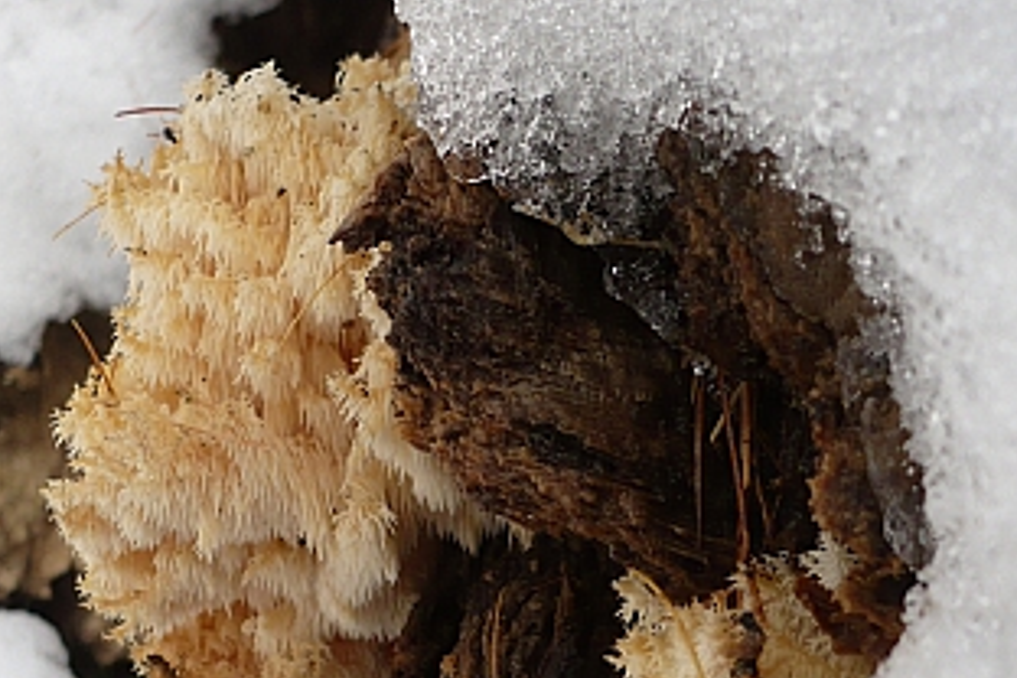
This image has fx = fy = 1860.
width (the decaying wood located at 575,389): 6cm
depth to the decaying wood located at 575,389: 43cm
